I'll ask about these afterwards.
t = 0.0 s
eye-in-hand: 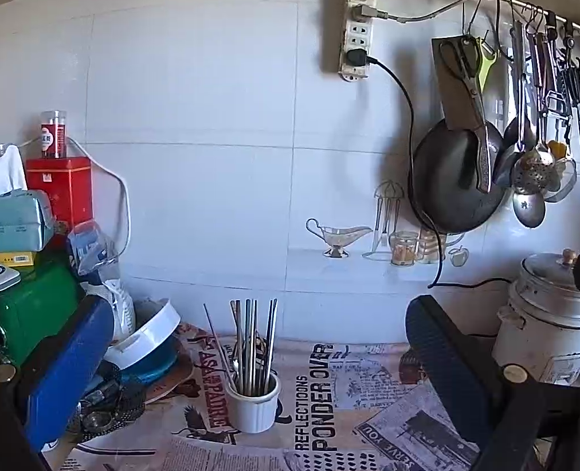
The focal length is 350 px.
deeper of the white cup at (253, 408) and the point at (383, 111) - The point at (383, 111)
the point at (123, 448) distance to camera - 46.1 cm
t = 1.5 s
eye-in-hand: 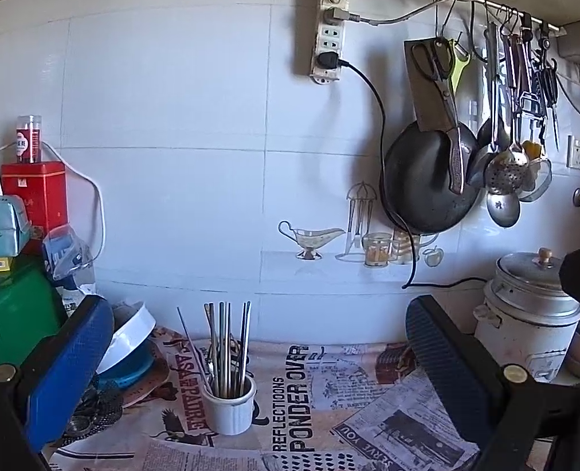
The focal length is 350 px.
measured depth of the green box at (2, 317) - 40.9 cm
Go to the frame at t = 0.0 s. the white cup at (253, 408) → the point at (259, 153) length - 45.8 cm
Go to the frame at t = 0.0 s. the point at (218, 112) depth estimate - 63.7 cm
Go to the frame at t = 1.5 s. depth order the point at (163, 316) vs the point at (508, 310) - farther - The point at (163, 316)
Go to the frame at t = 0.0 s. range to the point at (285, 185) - 67.9 cm
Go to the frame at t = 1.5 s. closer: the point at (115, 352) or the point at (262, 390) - The point at (115, 352)
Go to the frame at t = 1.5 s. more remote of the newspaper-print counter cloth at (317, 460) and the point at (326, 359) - The point at (326, 359)
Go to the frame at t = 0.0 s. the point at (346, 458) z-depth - 50.1 cm
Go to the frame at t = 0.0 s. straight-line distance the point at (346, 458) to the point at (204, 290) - 45.0 cm
